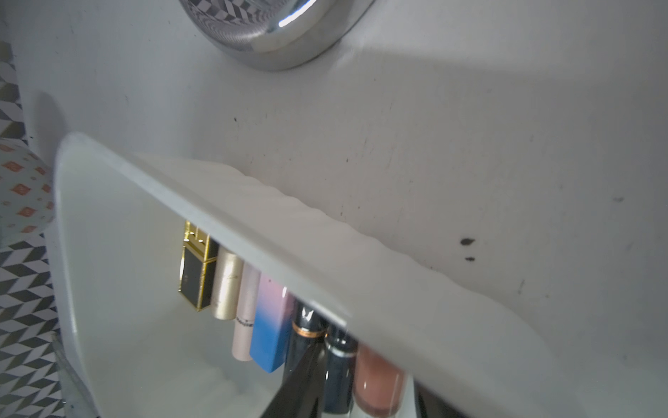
Between the rose-brown lipstick @ (376, 381) and pixel (591, 331), what's the distance? [cm] Round it. Number only.
8

Not the pixel distance, the real one: how far is pixel (330, 202) from pixel (222, 401)? [cm] Round it. Number only.
16

Guess how far pixel (330, 202) is from the lens. [cm] Round it. Number only.
13

Okay, pixel (575, 375) versus pixel (289, 328): which one's closer to the camera?
pixel (575, 375)

Give me the difference in range between pixel (222, 401) and pixel (591, 331), the first being farther. [cm] Round it. Number only.
9

In this picture, how far from the camera is the rose-brown lipstick @ (376, 381)? [cm] Round it. Number only.
10

